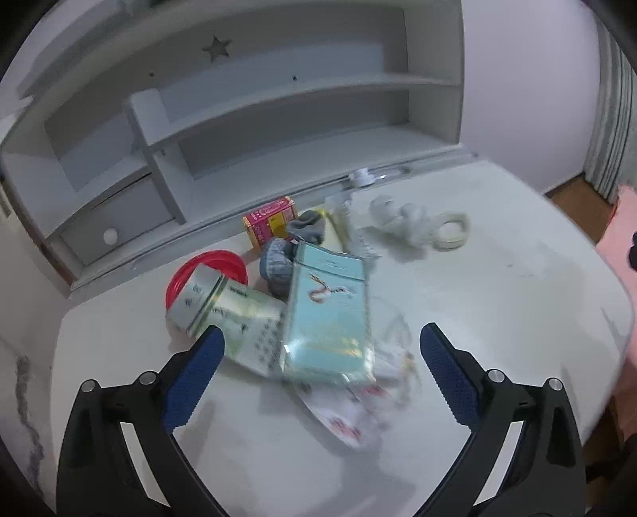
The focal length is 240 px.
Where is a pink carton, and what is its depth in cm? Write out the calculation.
Pixel: (270, 222)
Edge pixels: (247, 233), (295, 211)
Size in the image = sqrt((295 - 247)**2 + (233 - 211)**2) = 53 px
True size ~ 5.1 cm
Depth = focal length * true size / size in the image = 240 * 5.1 / 53 = 23.1 cm
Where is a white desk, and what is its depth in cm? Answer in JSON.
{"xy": [497, 286], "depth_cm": 18.6}
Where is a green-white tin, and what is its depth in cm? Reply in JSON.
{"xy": [227, 314], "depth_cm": 17.4}
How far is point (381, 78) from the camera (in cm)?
31.0
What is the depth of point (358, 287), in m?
0.185
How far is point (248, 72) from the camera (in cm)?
29.9
